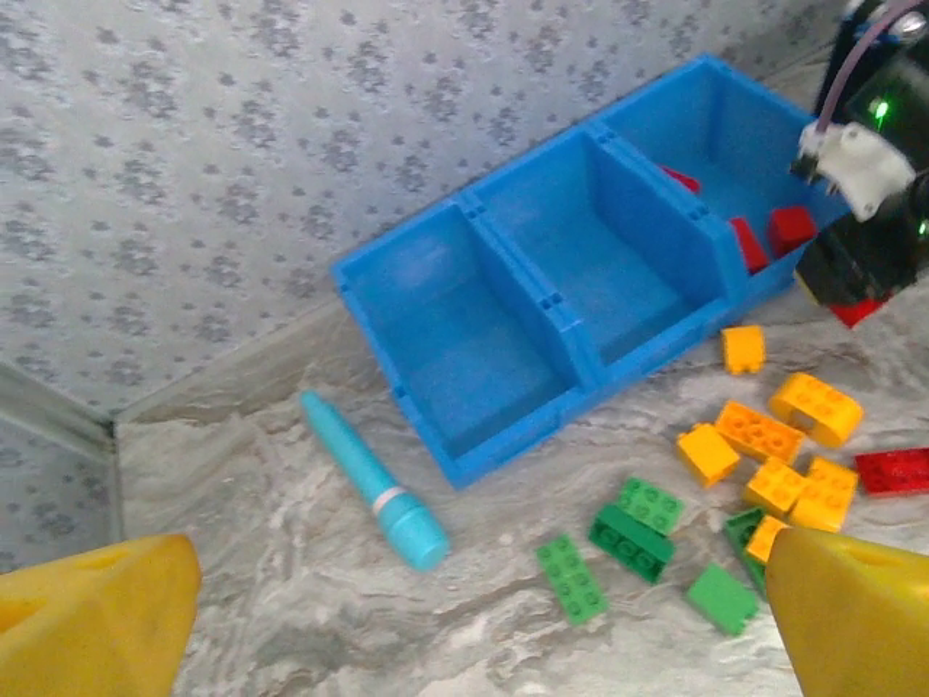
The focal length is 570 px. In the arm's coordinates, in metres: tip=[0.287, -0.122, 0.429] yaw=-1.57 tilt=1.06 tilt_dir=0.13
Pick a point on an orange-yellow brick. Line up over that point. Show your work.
Orange-yellow brick: pixel (711, 458)
Where the gripper would land: (606, 694)
Error right in the picture ≈ 0.106 m
Error up in the picture ≈ 0.165 m
Picture right, in the arm's axes = (cos(yaw), sin(yaw)) = (cos(-1.57), sin(-1.57)) = (0.001, -1.000)
Picture up, in the arm's axes = (-sin(yaw), cos(yaw)) = (1.000, 0.001)
Move = error right * picture right + error up * picture up = 0.106 * (0.001, -1.000) + 0.165 * (1.000, 0.001) = (0.165, -0.106) m
Goal = tip + move = (0.287, -0.122) + (0.165, -0.106) = (0.452, -0.228) m
Distance to move = sqrt(0.165^2 + (-0.106)^2) = 0.196 m
Already lined up (within 0.02 m)? 0.196 >= 0.02, so no
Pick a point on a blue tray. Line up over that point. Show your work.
Blue tray: pixel (546, 286)
Where the gripper would land: (606, 694)
Error right in the picture ≈ -0.008 m
Error up in the picture ≈ 0.297 m
Picture right, in the arm's axes = (cos(yaw), sin(yaw)) = (cos(-1.57), sin(-1.57)) = (0.001, -1.000)
Picture up, in the arm's axes = (-sin(yaw), cos(yaw)) = (1.000, 0.001)
Move = error right * picture right + error up * picture up = -0.008 * (0.001, -1.000) + 0.297 * (1.000, 0.001) = (0.297, 0.008) m
Goal = tip + move = (0.287, -0.122) + (0.297, 0.008) = (0.584, -0.114) m
Distance to move = sqrt(0.297^2 + 0.008^2) = 0.297 m
Already lined up (within 0.02 m)? 0.297 >= 0.02, so no
